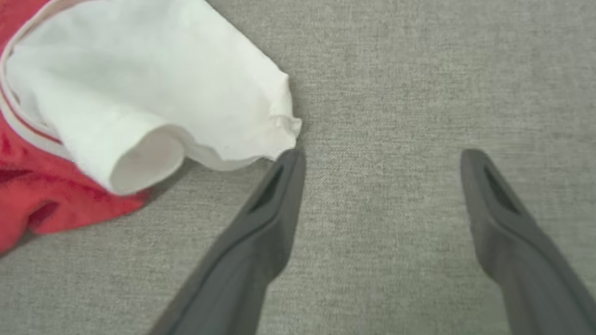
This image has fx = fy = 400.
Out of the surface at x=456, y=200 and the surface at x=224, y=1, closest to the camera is the surface at x=456, y=200.
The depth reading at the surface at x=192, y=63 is 17.8 cm.
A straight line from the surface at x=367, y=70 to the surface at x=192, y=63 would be 7.6 cm long.
